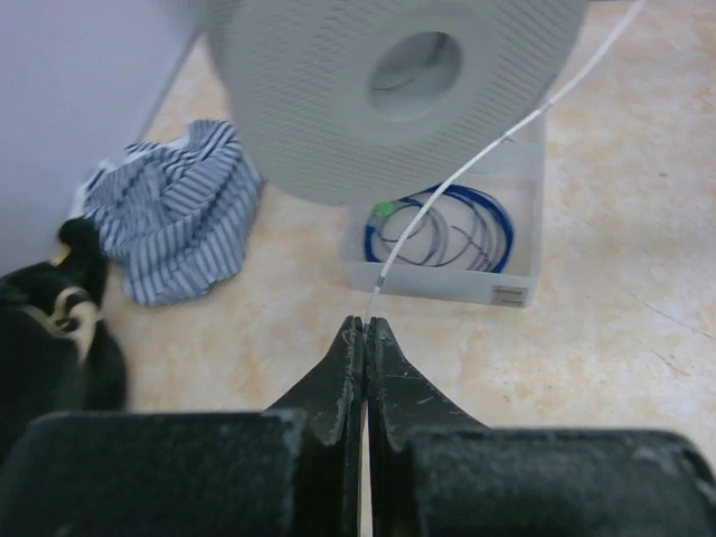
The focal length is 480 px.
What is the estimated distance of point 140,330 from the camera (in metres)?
0.497

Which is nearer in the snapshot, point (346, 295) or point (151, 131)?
point (346, 295)

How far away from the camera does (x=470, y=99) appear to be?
0.900ft

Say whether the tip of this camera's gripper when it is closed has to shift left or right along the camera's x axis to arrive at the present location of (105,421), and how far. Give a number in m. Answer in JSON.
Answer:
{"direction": "left", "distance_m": 0.021}

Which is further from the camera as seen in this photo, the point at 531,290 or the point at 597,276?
the point at 597,276

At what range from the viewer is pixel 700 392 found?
369 millimetres

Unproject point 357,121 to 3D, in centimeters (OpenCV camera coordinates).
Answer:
(0.0, -8.0, 26.2)

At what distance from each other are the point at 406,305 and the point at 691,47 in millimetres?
453

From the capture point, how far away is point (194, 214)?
1.637ft

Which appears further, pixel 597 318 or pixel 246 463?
pixel 597 318

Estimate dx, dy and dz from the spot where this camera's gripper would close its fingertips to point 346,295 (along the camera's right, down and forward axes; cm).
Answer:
(-1.4, 0.7, 32.2)

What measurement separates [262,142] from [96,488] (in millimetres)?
237

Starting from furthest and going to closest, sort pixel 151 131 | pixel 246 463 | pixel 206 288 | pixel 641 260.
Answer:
pixel 151 131 → pixel 206 288 → pixel 641 260 → pixel 246 463

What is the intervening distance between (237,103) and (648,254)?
38.6cm

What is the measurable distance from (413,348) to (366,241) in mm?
117

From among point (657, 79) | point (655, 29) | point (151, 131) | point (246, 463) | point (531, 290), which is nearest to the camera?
point (246, 463)

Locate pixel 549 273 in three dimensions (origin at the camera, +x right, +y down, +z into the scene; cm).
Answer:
(17.7, 0.5, 44.2)

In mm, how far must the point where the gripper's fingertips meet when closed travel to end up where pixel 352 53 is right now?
142

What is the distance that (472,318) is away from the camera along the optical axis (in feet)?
1.429

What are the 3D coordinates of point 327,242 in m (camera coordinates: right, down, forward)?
(-0.032, -0.027, 0.507)

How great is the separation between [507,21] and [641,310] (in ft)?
0.947

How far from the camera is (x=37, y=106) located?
0.545m

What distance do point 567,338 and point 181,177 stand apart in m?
0.420

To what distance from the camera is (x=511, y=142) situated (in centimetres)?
51.7

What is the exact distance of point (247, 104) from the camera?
0.755 ft

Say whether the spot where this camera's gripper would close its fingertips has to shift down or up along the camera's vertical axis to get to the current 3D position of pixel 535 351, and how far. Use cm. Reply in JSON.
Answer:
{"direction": "down", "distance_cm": 5.2}

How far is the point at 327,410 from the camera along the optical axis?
0.261 ft
